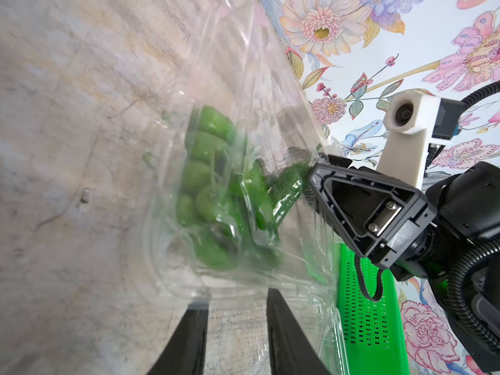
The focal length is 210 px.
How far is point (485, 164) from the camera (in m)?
0.189
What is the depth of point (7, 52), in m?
0.080
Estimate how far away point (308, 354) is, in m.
0.061
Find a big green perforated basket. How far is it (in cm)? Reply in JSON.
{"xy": [373, 332], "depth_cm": 34.6}
